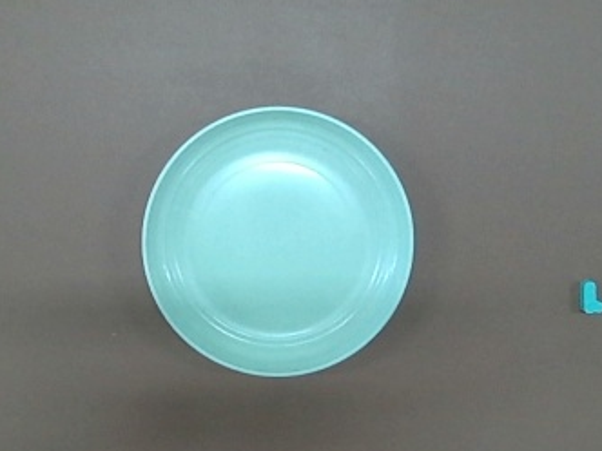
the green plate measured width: 7.8 inches
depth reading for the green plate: 20.8 inches
